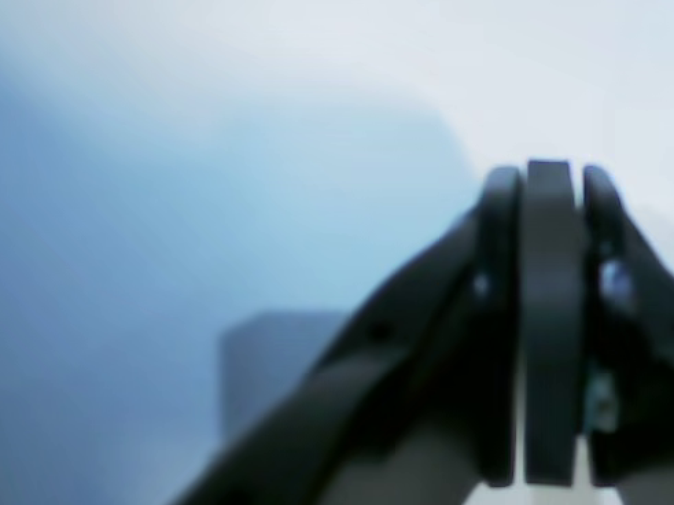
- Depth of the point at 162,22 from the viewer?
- Around 15.2 cm
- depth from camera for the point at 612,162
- Around 12.2 cm
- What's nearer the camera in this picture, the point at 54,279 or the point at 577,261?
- The point at 577,261
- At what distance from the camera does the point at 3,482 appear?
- Around 16.9 cm
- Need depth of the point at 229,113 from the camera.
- Around 14.8 cm
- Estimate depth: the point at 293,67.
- Around 14.3 cm
